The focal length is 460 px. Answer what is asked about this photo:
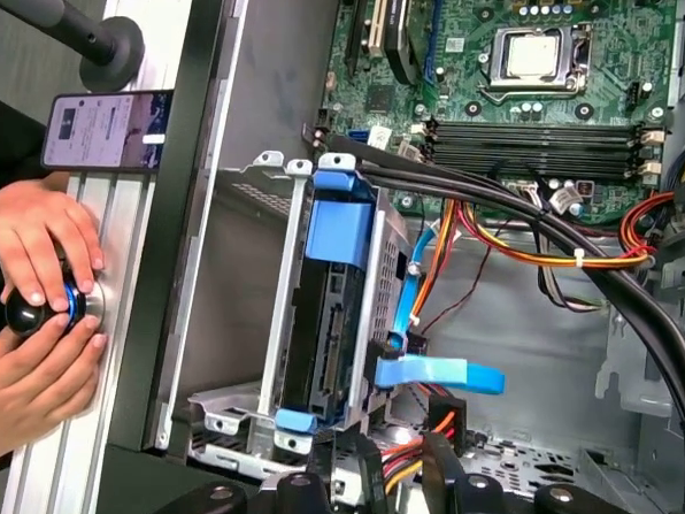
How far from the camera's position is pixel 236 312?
0.941 ft

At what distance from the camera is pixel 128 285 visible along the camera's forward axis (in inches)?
16.94

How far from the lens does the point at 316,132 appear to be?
0.359 meters

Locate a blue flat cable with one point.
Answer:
(439,374)

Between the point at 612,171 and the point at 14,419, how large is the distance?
509 millimetres

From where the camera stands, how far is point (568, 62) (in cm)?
31.5

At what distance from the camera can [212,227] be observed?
0.253 meters

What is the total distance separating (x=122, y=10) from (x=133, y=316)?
41.9 centimetres

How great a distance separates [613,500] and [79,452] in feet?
1.413

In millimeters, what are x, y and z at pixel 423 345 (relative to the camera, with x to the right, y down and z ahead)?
(54, 59, 298)

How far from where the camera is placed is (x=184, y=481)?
0.188 meters

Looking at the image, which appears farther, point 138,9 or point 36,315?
point 138,9

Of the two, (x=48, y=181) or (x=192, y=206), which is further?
(x=48, y=181)

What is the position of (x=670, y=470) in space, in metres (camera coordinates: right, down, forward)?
(0.169, 0.110, 0.224)

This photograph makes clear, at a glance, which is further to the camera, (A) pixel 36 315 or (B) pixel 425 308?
(A) pixel 36 315

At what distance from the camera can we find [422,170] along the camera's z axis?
26.8 cm

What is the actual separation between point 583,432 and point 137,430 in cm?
27.3

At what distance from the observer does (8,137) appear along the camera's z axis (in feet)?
1.901
